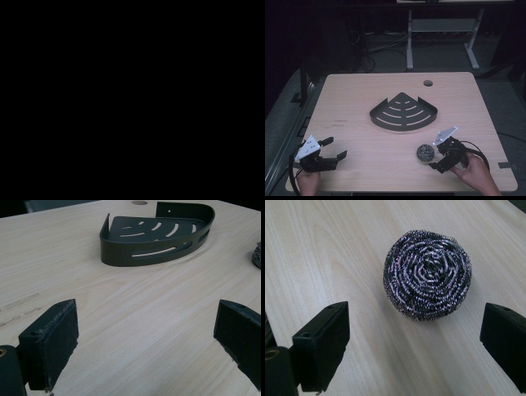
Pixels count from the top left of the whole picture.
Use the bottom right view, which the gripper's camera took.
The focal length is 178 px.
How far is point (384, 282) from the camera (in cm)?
12.6
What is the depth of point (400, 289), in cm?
11.4
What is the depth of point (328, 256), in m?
0.158
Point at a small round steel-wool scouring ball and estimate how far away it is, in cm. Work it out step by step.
Position in the image: (427, 272)
Edges: (415, 320), (437, 234)
Apparent size = √((437 − 415)² + (320 − 234)²) = 89 px
Real size ≈ 6.0 cm
Depth = focal length × real size / apparent size = 178 × 6.0 / 89 = 12.0 cm
